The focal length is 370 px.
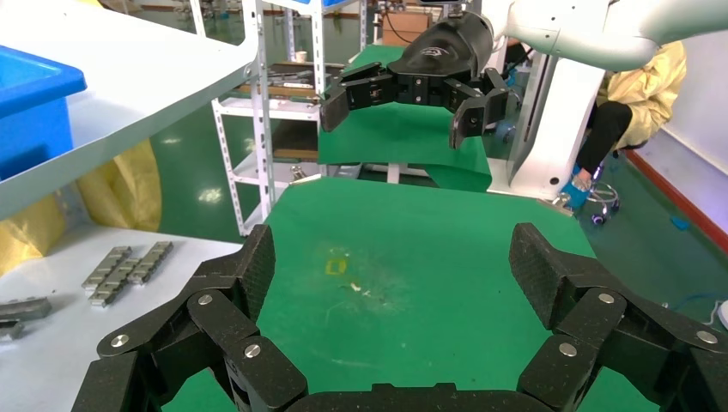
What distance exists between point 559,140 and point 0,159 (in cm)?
227.5

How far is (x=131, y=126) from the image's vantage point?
0.347 m

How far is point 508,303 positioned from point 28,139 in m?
0.581

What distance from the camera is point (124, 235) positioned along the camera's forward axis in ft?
2.773

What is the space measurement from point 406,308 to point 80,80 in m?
0.451

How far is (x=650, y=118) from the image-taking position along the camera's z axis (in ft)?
6.939

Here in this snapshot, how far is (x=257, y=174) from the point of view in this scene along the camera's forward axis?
189.3 cm

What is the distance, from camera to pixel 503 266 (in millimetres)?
633

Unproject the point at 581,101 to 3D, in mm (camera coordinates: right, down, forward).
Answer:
(1137, -572, 1945)

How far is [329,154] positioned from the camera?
1531 mm

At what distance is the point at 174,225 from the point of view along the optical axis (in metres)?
2.112

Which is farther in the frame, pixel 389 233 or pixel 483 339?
pixel 389 233

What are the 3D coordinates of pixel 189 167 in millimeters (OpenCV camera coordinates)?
(-1254, -306, 2660)

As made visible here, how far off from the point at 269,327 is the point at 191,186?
7.305ft

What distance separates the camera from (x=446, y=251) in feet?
2.153

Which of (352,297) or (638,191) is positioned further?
(638,191)

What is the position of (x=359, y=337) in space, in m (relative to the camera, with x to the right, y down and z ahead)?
(-0.007, 0.169, 0.495)

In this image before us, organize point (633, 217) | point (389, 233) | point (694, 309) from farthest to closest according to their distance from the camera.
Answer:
1. point (633, 217)
2. point (694, 309)
3. point (389, 233)

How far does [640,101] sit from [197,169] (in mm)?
2849

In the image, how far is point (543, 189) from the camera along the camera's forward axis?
7.351 ft

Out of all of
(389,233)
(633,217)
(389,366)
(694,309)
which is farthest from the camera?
(633,217)

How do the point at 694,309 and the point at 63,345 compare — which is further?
the point at 694,309

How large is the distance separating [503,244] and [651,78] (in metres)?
2.085
